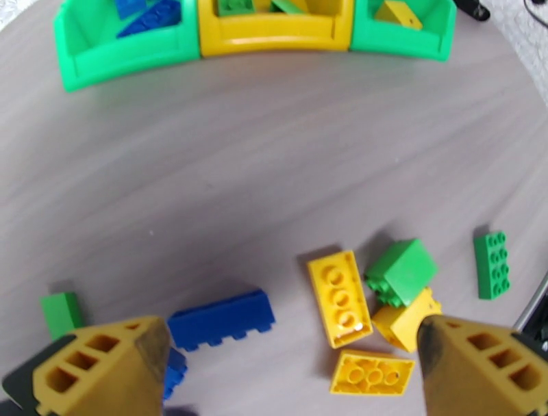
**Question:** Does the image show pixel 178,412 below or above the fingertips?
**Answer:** below

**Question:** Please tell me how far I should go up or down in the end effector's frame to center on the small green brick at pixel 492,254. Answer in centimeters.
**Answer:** down by 5.7

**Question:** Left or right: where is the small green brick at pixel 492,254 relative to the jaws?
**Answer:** right

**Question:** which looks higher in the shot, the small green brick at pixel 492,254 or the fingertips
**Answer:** the small green brick at pixel 492,254

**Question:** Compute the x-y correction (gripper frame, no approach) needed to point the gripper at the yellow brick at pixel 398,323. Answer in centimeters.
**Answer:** right by 7.3, down by 6.7

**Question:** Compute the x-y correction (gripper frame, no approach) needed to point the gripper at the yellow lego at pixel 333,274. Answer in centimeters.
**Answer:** right by 3.1, down by 4.9

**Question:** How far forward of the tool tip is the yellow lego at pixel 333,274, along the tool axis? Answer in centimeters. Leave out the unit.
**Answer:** 8.8

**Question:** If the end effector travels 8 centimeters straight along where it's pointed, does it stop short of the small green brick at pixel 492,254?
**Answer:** yes

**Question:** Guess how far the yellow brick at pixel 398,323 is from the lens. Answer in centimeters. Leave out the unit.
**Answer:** 16.8

